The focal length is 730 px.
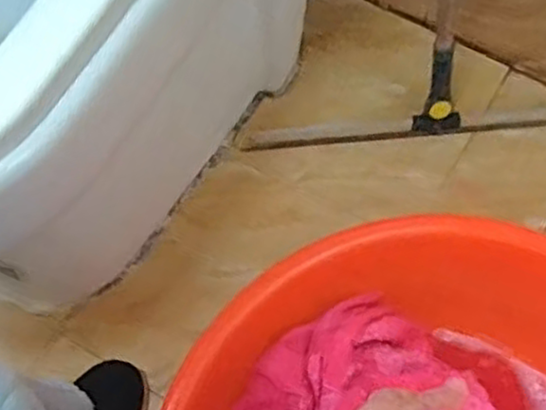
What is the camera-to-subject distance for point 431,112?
3.010 ft

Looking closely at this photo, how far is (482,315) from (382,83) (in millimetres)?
334

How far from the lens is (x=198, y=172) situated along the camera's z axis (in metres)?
0.93

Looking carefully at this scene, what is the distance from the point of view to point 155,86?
0.63 m

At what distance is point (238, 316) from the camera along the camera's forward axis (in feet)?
2.24

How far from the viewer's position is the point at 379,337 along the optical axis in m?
0.73

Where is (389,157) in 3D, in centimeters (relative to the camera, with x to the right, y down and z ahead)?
(14.5, -5.8, 93.4)

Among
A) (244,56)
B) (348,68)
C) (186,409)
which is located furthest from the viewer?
(348,68)

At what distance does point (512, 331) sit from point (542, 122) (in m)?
0.29

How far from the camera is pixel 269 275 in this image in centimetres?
69.9

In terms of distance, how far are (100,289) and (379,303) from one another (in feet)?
1.09

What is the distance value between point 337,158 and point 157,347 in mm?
324

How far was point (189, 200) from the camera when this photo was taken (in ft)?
2.99

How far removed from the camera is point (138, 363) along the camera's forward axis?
2.657 feet

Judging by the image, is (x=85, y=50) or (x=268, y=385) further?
(x=268, y=385)

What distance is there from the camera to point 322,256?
71.0cm

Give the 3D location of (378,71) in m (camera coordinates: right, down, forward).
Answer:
(0.137, -0.171, 0.978)

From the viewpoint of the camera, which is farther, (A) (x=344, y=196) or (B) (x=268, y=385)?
(A) (x=344, y=196)

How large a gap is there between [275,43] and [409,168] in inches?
8.93

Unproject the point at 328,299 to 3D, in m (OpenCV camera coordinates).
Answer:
(0.057, 0.098, 0.756)

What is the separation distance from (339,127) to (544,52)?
28.1 cm

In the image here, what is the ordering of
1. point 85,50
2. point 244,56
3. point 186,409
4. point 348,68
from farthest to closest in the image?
point 348,68
point 244,56
point 186,409
point 85,50

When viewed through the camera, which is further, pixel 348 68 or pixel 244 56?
pixel 348 68
